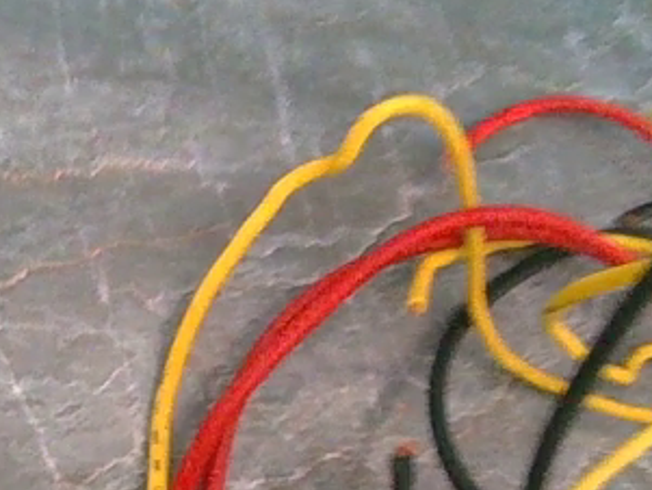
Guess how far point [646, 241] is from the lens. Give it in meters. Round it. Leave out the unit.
0.18
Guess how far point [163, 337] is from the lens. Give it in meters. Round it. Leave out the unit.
0.13
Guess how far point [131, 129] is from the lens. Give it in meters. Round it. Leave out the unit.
0.13
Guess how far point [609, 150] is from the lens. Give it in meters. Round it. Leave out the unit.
0.19
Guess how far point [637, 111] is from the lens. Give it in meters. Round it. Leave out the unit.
0.20
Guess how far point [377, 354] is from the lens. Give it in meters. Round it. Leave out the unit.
0.15
